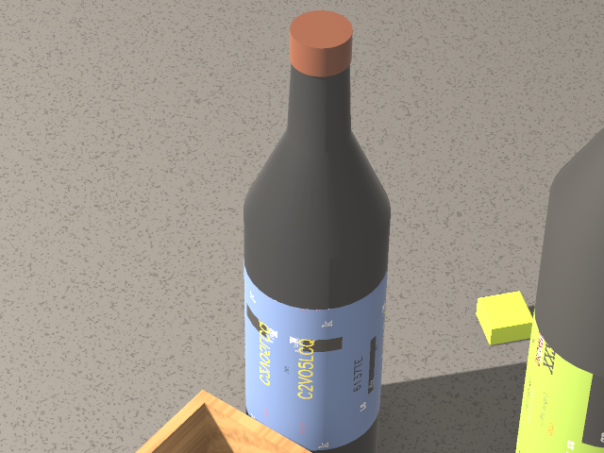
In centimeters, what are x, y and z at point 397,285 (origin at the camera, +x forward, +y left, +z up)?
(123.5, -6.0, -3.7)

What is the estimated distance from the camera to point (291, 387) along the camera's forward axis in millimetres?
1050

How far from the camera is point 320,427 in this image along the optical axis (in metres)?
1.070

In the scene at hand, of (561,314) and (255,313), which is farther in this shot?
(255,313)

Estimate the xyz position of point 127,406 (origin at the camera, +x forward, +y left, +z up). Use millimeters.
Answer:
(1158, 103, -106)

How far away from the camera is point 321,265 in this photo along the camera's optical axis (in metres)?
0.986

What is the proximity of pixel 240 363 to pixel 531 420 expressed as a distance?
0.222 metres

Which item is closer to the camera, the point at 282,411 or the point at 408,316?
the point at 282,411

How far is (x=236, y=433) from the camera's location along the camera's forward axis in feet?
3.581

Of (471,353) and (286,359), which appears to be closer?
(286,359)

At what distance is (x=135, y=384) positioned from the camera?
1171 millimetres

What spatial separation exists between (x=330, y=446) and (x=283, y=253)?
0.481 feet

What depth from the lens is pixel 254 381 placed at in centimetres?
107.1

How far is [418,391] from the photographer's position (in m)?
1.169

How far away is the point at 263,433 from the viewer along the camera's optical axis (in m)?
1.078

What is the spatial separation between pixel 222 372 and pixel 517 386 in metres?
0.177

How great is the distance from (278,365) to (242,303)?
0.182m

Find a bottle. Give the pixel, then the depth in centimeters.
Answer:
(317,260), 98.3 centimeters
